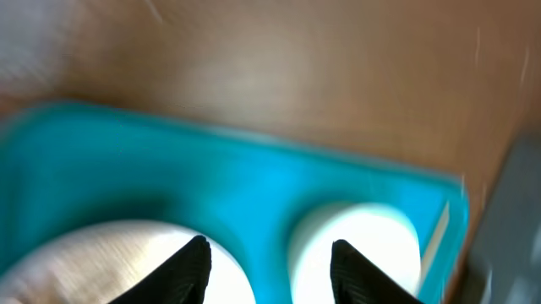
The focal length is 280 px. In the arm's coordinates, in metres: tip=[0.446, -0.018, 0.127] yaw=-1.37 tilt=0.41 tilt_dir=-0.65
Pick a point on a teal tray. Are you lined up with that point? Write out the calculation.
Teal tray: pixel (102, 164)
Going straight down, the gripper lands at: (219, 165)
Error right in the picture ≈ -0.080 m
Error up in the picture ≈ 0.006 m
Picture right, in the arm's axes = (cos(yaw), sin(yaw)) = (cos(-1.37), sin(-1.37)) = (0.199, -0.980)
Picture up, in the arm's axes = (-sin(yaw), cos(yaw)) = (0.980, 0.199)
Move = error right · picture right + error up · picture up = -0.080 · (0.199, -0.980) + 0.006 · (0.980, 0.199) = (-0.010, 0.080) m
Target = tip + move = (0.446, -0.018) + (-0.010, 0.080) = (0.436, 0.062) m
Length of the move = √((-0.010)² + 0.080²) = 0.081 m
Lined up (within 0.02 m)? 0.081 ≥ 0.02, so no
